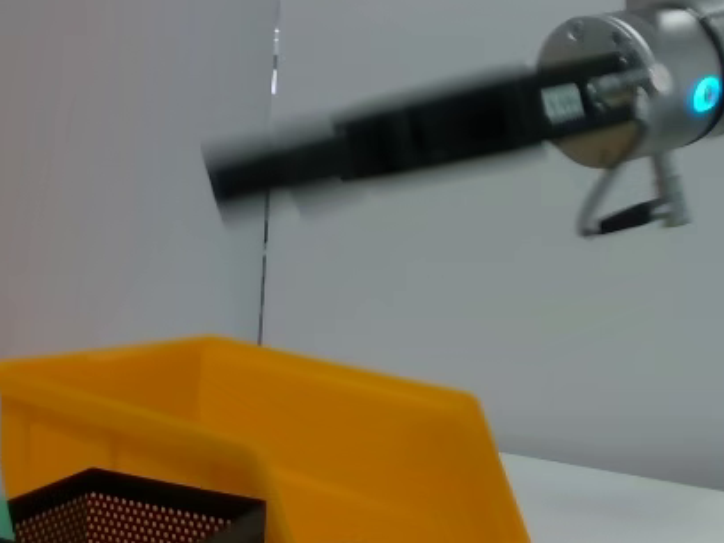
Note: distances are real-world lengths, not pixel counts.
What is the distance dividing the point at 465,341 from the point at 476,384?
36 millimetres

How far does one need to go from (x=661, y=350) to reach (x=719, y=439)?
0.264 ft

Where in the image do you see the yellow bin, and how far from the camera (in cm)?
(394, 467), 52.5 cm

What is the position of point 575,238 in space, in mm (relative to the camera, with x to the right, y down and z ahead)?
(171, -26, 859)

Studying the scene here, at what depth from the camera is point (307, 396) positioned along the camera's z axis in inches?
22.11

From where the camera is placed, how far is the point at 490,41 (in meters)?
0.872

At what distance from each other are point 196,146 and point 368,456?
37.7 cm

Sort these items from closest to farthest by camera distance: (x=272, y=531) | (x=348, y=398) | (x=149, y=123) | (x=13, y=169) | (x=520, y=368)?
1. (x=272, y=531)
2. (x=348, y=398)
3. (x=13, y=169)
4. (x=149, y=123)
5. (x=520, y=368)

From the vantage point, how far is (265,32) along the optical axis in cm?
91.7

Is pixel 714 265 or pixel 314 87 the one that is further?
pixel 314 87

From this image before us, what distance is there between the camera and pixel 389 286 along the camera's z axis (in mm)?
916

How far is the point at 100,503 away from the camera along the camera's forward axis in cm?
39.7

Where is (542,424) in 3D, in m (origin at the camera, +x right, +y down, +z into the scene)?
(0.147, 0.125, 0.880)

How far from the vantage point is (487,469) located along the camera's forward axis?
490mm

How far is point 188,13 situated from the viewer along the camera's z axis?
0.811 m

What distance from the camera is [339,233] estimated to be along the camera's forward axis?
0.929 metres

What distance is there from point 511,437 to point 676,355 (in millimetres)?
150
